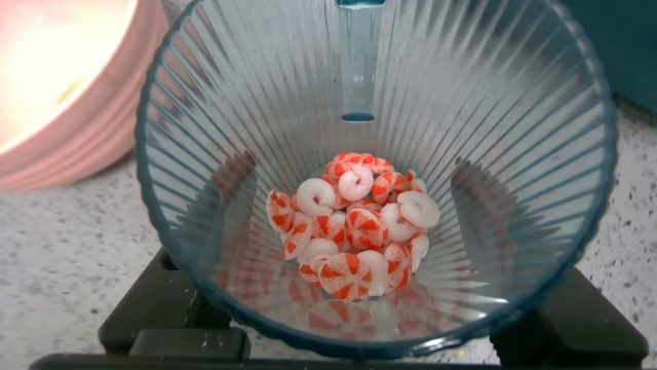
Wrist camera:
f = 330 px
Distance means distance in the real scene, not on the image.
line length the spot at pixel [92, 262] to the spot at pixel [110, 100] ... 9.5 cm
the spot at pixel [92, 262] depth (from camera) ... 17.5 cm
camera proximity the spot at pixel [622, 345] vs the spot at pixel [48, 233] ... the spot at pixel [622, 345]
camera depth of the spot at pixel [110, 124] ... 13.9 cm
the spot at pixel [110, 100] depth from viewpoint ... 13.1 cm
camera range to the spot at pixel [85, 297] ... 16.9 cm
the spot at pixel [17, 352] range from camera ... 16.4 cm
